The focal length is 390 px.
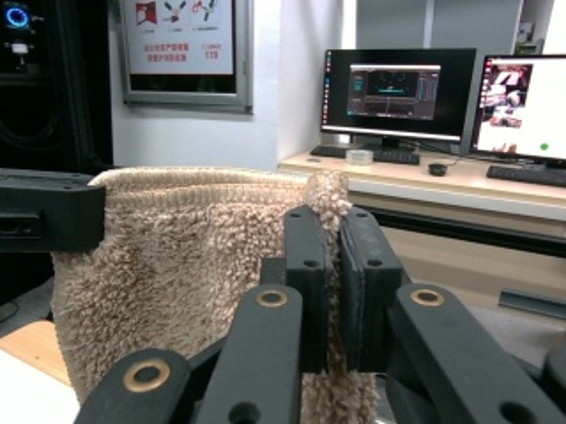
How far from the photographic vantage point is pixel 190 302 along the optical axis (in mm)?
146

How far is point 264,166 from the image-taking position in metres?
1.458

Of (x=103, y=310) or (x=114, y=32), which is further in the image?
(x=114, y=32)

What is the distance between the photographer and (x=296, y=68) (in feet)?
4.718

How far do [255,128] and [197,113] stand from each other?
263 mm

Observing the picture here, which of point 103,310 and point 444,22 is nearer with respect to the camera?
point 103,310

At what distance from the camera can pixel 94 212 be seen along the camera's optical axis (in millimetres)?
140

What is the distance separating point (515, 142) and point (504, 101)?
0.152m

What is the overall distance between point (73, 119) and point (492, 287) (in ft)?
5.149

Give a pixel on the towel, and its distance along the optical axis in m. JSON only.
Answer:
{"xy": [174, 265], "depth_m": 0.143}

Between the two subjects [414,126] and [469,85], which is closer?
[469,85]

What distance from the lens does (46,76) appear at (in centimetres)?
137.1

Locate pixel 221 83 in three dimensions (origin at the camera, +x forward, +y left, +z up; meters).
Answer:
(1.430, 0.225, 0.476)

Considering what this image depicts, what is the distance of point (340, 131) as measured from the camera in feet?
5.677

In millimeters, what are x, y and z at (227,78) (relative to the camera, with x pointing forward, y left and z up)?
(1413, 204, 490)

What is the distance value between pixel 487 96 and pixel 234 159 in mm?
973

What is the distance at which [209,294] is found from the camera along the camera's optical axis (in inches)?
5.60

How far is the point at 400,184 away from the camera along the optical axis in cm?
124.5
